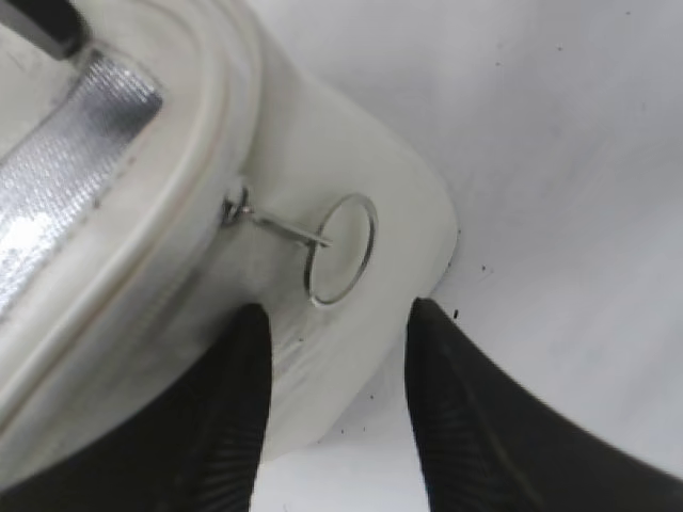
<question>Based on this photo, what's the distance between the spot at 286,472 and the spot at 67,335?
[A] 5.3 inches
[B] 3.1 inches
[C] 8.9 inches
[D] 15.1 inches</question>
<answer>[A]</answer>
<question>How far do you reckon the spot at 533,300 is from the spot at 14,339?
[A] 5.8 inches
[B] 2.9 inches
[C] 11.7 inches</question>
<answer>[A]</answer>
<question>How far from the camera would you say the spot at 67,335 is?
[A] 2.4 inches
[B] 3.6 inches</question>
<answer>[B]</answer>
<question>Depth to the spot at 286,472, please.
[A] 2.4 inches
[B] 14.2 inches
[C] 7.9 inches
[D] 4.4 inches</question>
<answer>[C]</answer>
